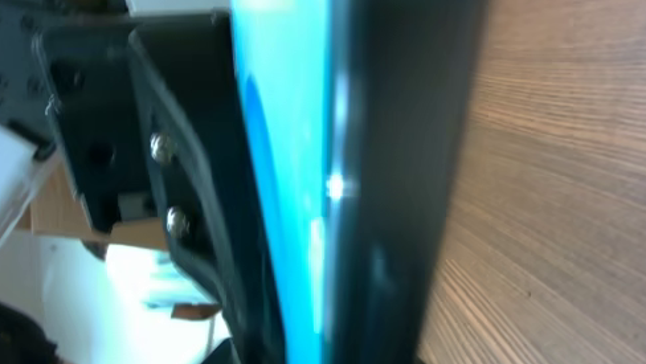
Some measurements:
Which of the spot at pixel (234,359) or the spot at pixel (478,147) is the shorter distance from the camera?
=> spot at pixel (234,359)
Find the distance between the spot at pixel (634,111) and the camera. Use metres. Just the number.
=> 0.222
The spot at pixel (211,45) is it farther from camera than the spot at pixel (0,105)?
=> No
How much deeper does the spot at pixel (483,285) sit in the image than the spot at pixel (571,303), in metres? Just the number.
=> 0.083
